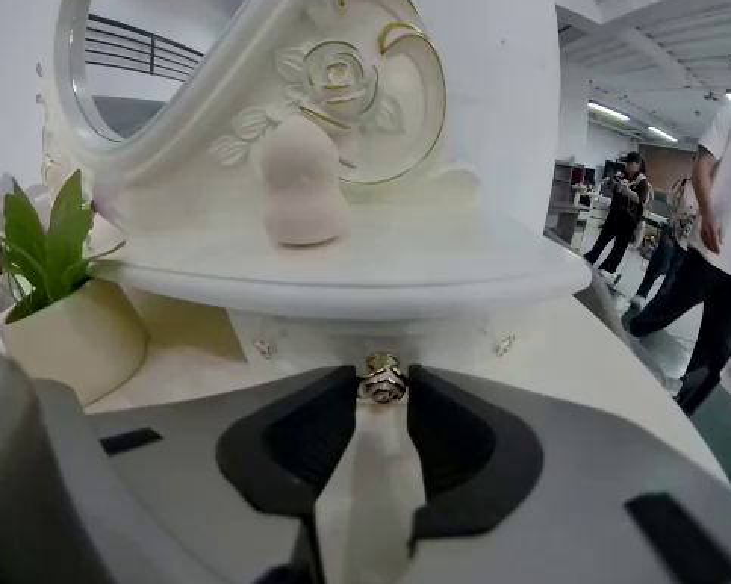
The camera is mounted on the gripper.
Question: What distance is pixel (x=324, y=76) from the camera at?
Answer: About 11.6 centimeters from the camera.

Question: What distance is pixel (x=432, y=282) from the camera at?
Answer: About 7.4 centimeters from the camera.

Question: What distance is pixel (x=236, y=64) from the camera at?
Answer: About 11.5 centimeters from the camera.

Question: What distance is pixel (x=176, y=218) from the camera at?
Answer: About 19.9 centimeters from the camera.

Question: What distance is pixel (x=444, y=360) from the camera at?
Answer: About 12.1 centimeters from the camera.

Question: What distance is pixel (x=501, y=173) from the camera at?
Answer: About 18.6 centimeters from the camera.

